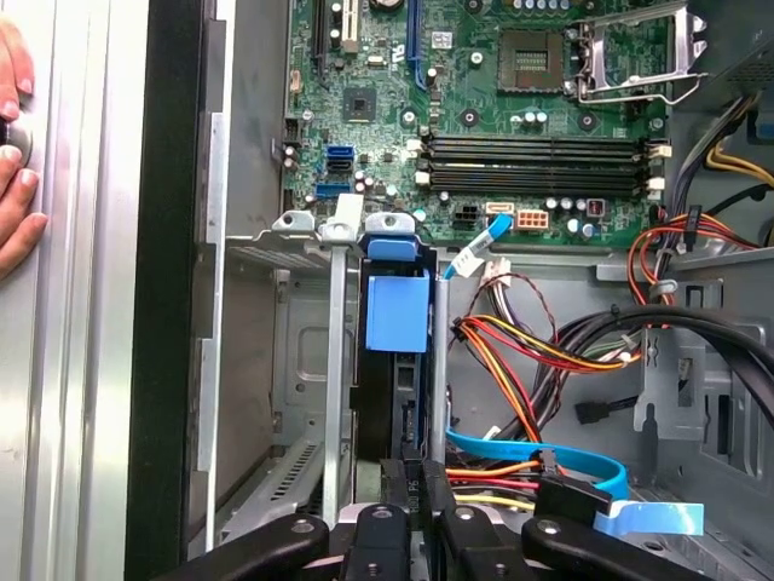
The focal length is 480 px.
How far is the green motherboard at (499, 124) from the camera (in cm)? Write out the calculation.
Real size ≈ 24.5 cm
Edges: (286, 124), (665, 124)
Size in pixels = 665 - 286 = 379 px
Depth = focal length * real size / size in pixels = 480 * 24.5 / 379 = 31.0 cm
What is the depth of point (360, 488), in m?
0.17
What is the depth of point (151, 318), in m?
0.16
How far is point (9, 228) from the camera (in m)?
0.33
